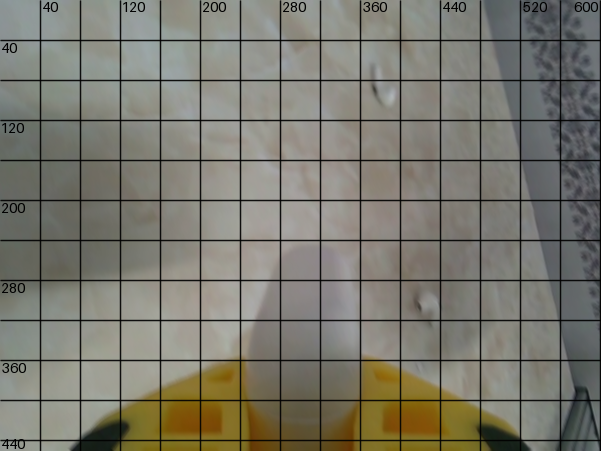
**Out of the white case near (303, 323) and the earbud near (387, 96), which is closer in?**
the white case

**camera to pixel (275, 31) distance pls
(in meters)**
~0.238 m

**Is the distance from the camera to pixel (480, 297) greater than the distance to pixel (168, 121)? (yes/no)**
yes

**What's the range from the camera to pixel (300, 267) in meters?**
~0.083 m

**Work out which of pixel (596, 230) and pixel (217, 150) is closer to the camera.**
pixel (217, 150)

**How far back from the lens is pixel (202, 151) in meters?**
~0.183 m

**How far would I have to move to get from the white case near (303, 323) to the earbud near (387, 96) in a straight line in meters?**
~0.280 m

